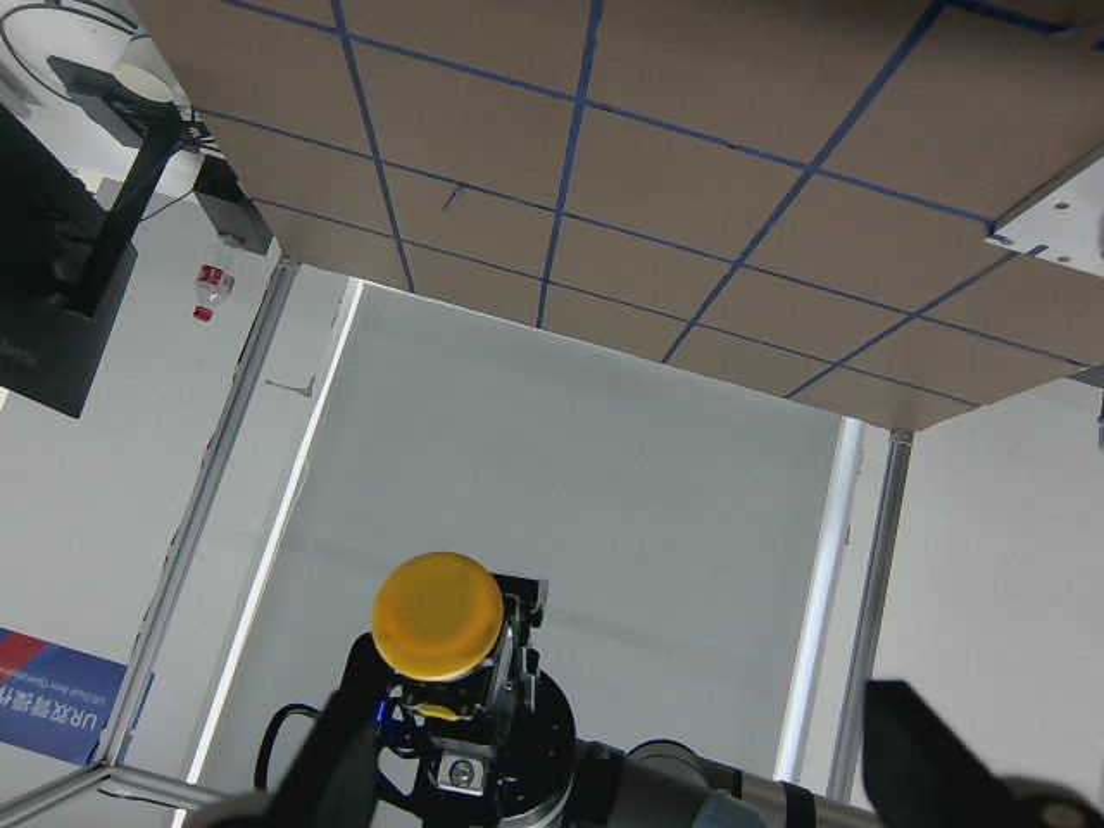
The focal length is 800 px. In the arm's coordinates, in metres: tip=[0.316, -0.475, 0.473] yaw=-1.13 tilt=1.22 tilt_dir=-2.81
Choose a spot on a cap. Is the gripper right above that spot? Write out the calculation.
Cap: pixel (440, 616)
Spot straight below the gripper: above the image
Error right in the image ≈ -0.062 m
Error up in the image ≈ -0.157 m
Image right, in the arm's axes = (cos(yaw), sin(yaw)) = (cos(-1.13), sin(-1.13)) = (0.427, -0.904)
Image up, in the arm's axes = (-sin(yaw), cos(yaw)) = (0.904, 0.427)
Move = error right × image right + error up × image up = -0.062 × (0.427, -0.904) + (-0.157) × (0.904, 0.427) = (-0.168, -0.011) m
New position = tip + move = (0.316, -0.475) + (-0.168, -0.011) = (0.148, -0.486) m
Length of the move = √((-0.168)² + (-0.011)²) = 0.168 m
Lined up (within 0.02 m)? 0.168 ≥ 0.02, so no
